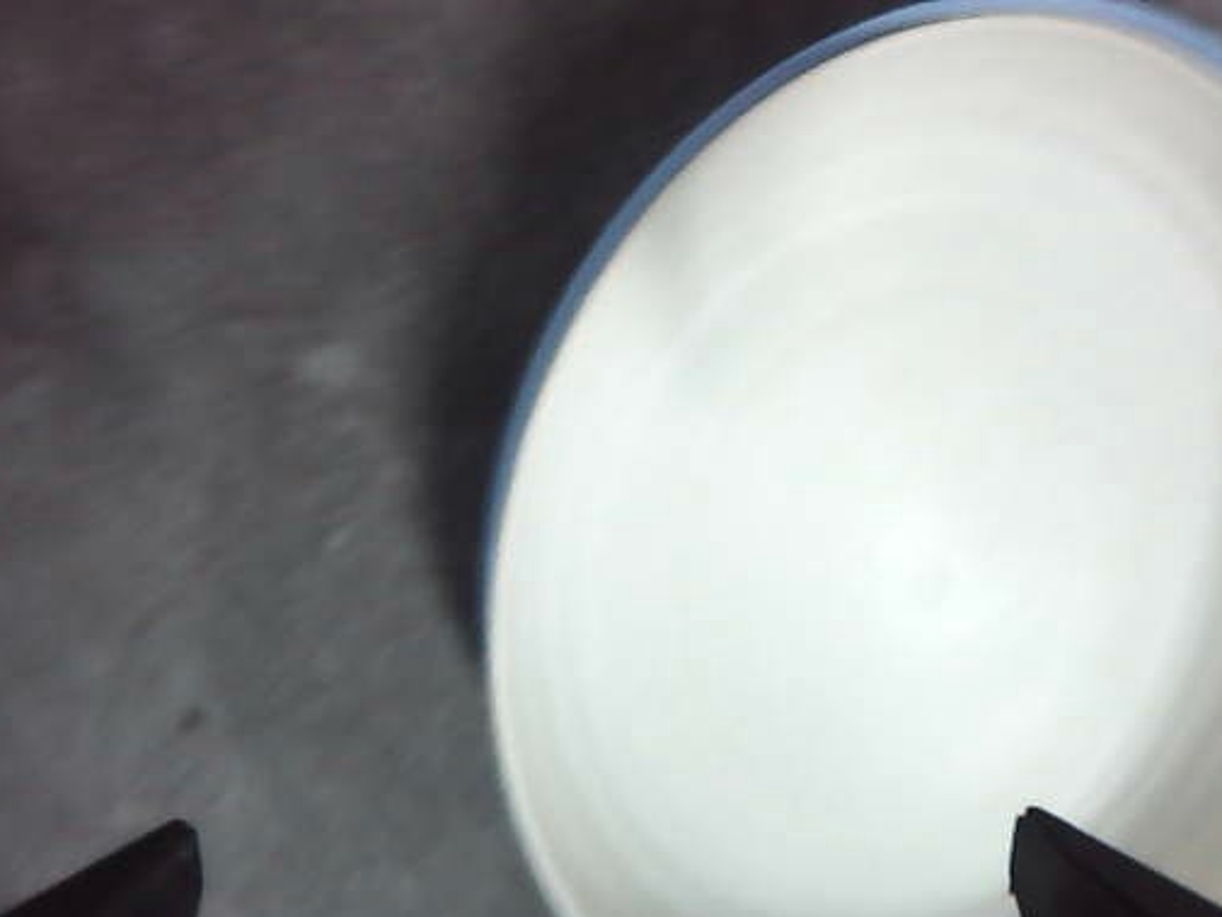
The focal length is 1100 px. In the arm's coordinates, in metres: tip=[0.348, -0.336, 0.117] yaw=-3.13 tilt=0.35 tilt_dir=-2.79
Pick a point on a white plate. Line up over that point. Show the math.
White plate: at (908, 557)
Spot straight below the gripper: (485, 662)
Error right in the image ≈ 0.092 m
Error up in the image ≈ 0.008 m
Image right, in the arm's axes = (cos(yaw), sin(yaw)) = (cos(-3.13), sin(-3.13)) = (-1.000, -0.012)
Image up, in the arm's axes = (-sin(yaw), cos(yaw)) = (0.012, -1.000)
Move = error right × image right + error up × image up = 0.092 × (-1.000, -0.012) + 0.008 × (0.012, -1.000) = (-0.092, -0.009) m
Goal = tip + move = (0.348, -0.336) + (-0.092, -0.009) = (0.256, -0.345) m
Distance to move = √((-0.092)² + (-0.009)²) = 0.092 m
Lined up before moving (within 0.02 m)? 0.092 ≥ 0.02, so no
